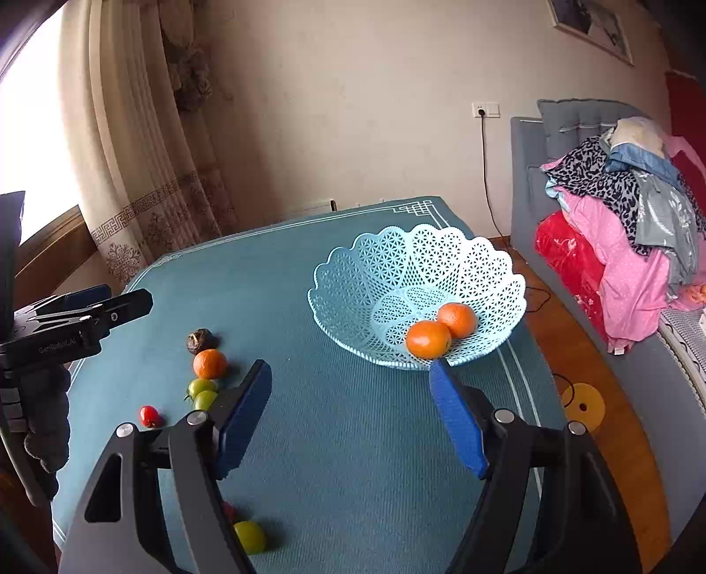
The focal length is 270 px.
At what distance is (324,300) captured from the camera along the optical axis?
0.273m

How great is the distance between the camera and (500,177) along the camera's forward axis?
1.362 meters

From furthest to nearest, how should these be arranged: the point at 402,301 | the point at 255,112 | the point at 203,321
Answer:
the point at 255,112 → the point at 203,321 → the point at 402,301

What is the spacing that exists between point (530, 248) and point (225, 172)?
1.828 meters

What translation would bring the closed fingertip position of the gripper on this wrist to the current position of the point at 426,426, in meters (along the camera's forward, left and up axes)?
(0.066, -0.061, -0.074)

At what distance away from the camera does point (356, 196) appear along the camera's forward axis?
1.455 metres

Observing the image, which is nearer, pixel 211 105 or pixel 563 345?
pixel 563 345

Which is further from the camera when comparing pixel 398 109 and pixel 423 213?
pixel 398 109

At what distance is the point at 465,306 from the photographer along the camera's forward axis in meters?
0.239

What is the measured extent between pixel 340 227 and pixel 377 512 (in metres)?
0.469

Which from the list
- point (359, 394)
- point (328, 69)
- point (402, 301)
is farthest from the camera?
point (328, 69)

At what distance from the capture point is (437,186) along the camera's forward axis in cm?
141.5

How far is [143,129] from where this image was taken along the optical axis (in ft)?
2.112

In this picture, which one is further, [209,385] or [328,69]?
[328,69]

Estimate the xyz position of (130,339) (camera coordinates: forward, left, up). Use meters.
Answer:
(0.359, 0.390, -0.085)

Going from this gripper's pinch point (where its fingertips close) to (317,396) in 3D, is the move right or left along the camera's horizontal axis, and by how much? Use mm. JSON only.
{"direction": "left", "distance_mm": 32}

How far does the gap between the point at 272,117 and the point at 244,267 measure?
44.78 inches

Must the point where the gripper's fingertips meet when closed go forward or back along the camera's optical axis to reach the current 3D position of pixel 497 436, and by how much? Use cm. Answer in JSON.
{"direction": "back", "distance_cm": 6.4}

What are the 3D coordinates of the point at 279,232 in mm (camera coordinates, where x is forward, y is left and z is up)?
(573, 156, 130)

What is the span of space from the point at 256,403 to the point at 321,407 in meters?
0.150

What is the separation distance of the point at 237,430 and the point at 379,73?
1.519 m

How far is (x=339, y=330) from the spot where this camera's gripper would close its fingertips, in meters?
0.114

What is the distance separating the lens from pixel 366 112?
3.876 feet

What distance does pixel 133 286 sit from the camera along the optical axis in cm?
51.7

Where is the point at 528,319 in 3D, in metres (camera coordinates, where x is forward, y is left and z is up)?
(1.107, -0.862, -0.135)

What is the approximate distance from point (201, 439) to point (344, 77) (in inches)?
59.17

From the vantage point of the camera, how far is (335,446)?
197mm
